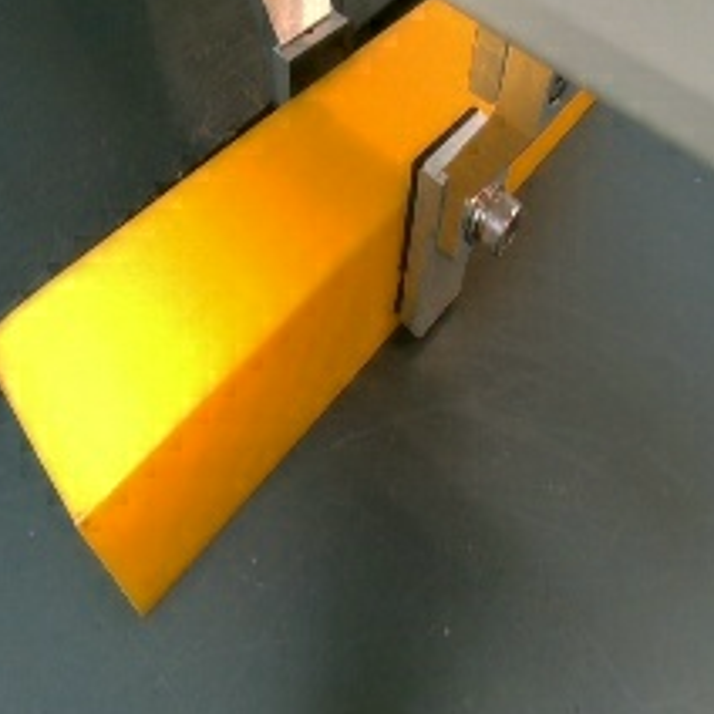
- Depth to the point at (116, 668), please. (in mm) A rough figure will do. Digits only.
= 102
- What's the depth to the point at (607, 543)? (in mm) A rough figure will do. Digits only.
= 115
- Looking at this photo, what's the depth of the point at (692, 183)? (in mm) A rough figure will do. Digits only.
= 173
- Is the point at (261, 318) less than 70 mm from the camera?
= No
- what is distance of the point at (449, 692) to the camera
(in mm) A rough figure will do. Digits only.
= 101
